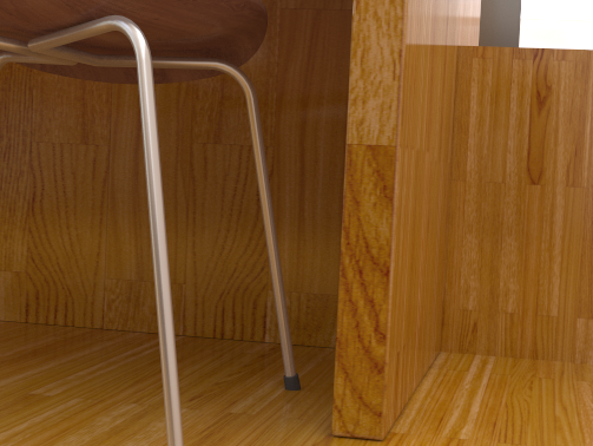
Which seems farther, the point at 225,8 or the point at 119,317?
the point at 119,317

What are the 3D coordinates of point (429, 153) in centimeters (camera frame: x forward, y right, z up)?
(115, 15, 8)

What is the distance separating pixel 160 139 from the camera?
1460 mm

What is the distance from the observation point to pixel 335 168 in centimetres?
140

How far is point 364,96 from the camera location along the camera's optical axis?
3.06 feet

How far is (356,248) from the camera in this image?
0.94 meters

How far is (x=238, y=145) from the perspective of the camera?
143cm

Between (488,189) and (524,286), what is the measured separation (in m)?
0.14

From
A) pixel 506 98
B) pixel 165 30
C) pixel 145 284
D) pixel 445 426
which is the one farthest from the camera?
pixel 145 284

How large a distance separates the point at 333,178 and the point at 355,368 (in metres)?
0.50

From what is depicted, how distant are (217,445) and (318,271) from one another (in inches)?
20.6

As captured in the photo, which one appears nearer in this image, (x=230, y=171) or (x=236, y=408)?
(x=236, y=408)

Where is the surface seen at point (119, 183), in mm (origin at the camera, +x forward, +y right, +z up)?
(1477, -245, 55)

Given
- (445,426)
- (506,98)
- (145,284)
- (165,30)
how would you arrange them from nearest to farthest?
(165,30)
(445,426)
(506,98)
(145,284)

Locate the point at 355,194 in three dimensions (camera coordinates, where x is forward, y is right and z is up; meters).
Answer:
(0.94, 0.05, 0.03)

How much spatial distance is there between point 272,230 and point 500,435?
0.33 meters

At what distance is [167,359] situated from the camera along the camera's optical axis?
81 centimetres

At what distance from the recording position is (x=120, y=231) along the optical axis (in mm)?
1479

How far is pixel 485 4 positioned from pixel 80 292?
8.86 feet

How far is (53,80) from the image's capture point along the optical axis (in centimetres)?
149

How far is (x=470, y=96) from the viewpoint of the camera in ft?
4.57

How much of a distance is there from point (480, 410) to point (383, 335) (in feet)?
0.68

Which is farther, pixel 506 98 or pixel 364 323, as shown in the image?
pixel 506 98
